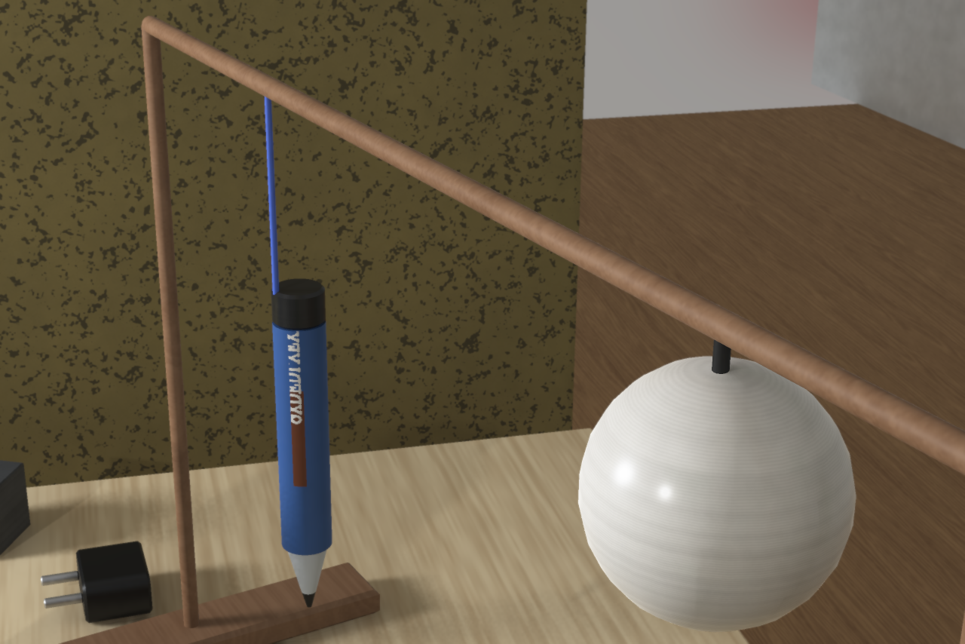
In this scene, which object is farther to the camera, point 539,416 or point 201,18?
point 539,416

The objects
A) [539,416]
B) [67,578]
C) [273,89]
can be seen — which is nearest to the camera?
[273,89]

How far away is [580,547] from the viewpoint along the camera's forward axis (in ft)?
2.42

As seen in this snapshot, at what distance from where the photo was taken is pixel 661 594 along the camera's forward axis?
0.979 feet

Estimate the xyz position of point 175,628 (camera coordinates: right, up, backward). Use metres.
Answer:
(-0.127, -0.127, -0.651)

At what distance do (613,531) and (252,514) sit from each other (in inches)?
19.20

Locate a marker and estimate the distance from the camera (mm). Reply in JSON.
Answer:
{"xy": [302, 427], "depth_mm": 514}

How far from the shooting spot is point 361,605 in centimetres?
67.7

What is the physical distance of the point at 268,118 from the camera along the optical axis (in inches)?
18.85

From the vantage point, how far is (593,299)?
3.65m

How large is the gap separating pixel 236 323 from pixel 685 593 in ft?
1.93

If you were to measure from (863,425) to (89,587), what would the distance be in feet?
8.32

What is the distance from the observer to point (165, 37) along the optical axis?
21.21 inches

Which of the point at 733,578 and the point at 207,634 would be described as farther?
the point at 207,634

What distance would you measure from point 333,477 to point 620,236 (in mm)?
3307

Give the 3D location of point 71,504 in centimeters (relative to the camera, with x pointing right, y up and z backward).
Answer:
(-20.2, -9.0, -77.2)

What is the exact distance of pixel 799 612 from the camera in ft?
7.93

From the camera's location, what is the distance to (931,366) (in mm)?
3302
